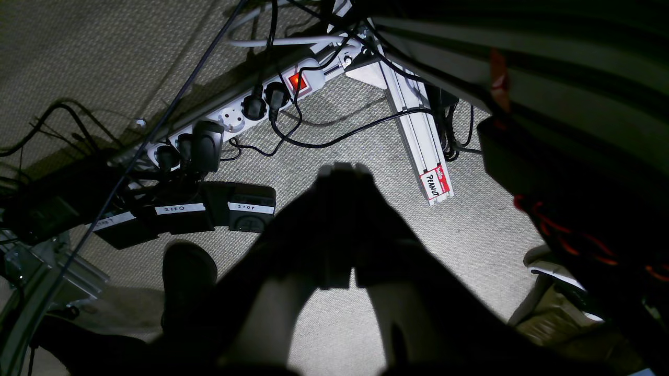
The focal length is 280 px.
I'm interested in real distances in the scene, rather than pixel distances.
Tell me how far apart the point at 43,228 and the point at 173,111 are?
0.330 meters

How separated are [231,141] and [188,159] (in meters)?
0.077

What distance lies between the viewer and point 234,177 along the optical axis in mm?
548

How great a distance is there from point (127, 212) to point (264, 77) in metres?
0.363

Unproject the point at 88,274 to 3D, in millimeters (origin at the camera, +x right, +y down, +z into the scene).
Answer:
(-586, 195, 653)

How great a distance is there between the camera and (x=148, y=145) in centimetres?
48.4

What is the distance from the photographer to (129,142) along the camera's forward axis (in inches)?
20.25

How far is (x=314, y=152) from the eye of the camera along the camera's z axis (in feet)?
1.787

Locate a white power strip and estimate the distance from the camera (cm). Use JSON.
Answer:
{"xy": [236, 113], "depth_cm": 46.2}

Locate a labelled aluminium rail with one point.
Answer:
[420,141]

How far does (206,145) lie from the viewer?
46.7cm

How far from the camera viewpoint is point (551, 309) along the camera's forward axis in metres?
0.801

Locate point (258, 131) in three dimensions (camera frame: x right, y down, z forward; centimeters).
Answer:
(-14.6, -10.7, 50.9)

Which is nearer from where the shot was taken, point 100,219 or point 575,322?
point 100,219

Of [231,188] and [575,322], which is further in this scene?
[575,322]

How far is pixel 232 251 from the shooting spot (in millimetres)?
676

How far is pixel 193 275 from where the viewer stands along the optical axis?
24.64 inches

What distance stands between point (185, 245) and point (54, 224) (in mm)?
227
